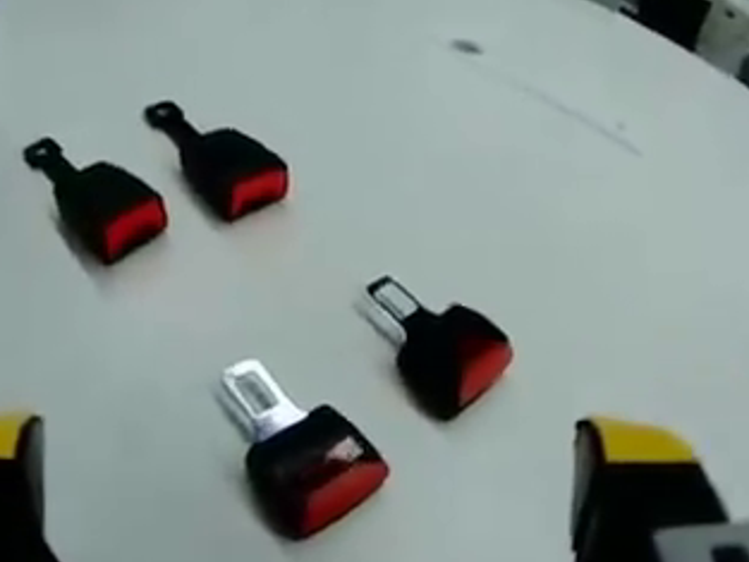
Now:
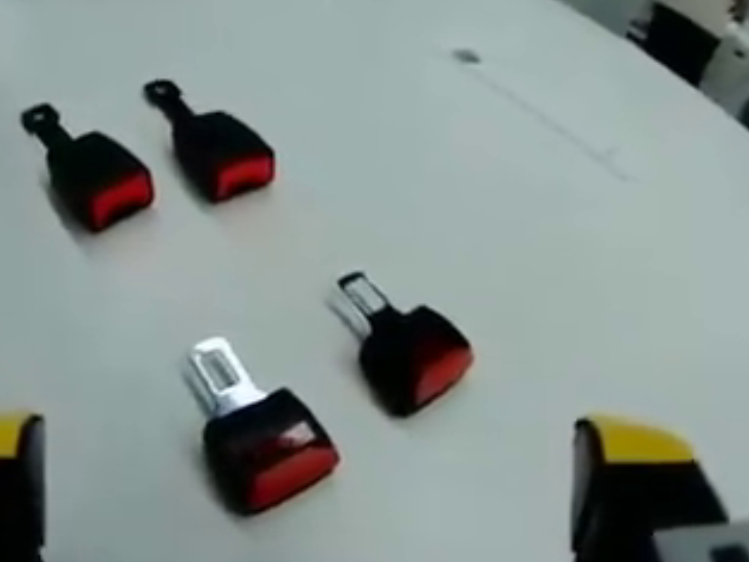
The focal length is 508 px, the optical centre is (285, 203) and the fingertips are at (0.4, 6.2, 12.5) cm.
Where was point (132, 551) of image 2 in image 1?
out of view
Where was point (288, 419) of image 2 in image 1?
[332, 437]
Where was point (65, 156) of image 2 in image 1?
[73, 188]
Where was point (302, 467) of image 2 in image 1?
[352, 484]
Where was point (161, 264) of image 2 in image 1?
[181, 289]
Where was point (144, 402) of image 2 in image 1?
[180, 432]
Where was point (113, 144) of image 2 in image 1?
[120, 172]
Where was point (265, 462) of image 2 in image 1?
[313, 484]
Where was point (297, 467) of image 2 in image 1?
[347, 485]
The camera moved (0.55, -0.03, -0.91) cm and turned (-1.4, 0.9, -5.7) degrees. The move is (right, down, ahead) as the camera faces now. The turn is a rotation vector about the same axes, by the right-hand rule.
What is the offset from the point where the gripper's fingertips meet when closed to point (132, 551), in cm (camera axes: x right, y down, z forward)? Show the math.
Same point in image 1: out of view, so can't triangulate
Depth by eye ≈ 17.5 cm
Right of the camera ≈ -6.6 cm
Down from the camera ≈ 15.1 cm
Offset = (right, down, depth) − fingertips = (-6.6, 15.1, 17.5) − (0.4, 6.2, 12.5) = (-7.0, 8.9, 5.0) cm
Is that point where the fingertips would close? no
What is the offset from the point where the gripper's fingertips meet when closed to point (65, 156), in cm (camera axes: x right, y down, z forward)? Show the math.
Same point in image 1: (73, 188)
Lens distortion: too large to triangulate
Depth by eye ≈ 30.7 cm
Right of the camera ≈ -14.3 cm
Down from the camera ≈ -3.1 cm
Offset = (right, down, depth) − fingertips = (-14.3, -3.1, 30.7) − (0.4, 6.2, 12.5) = (-14.7, -9.3, 18.2) cm
Is that point where the fingertips would close? no
